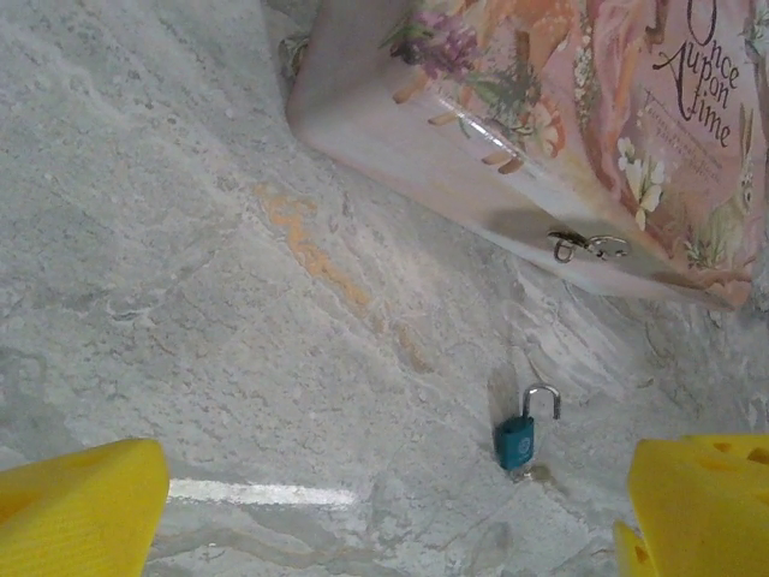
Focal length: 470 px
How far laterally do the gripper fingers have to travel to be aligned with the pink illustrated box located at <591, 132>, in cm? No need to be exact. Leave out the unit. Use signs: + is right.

7

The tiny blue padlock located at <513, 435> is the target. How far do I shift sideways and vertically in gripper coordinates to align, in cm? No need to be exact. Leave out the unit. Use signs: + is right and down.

(7, 12)

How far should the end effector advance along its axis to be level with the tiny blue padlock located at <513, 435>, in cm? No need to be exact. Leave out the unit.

14

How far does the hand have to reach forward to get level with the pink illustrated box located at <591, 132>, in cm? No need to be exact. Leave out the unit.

10

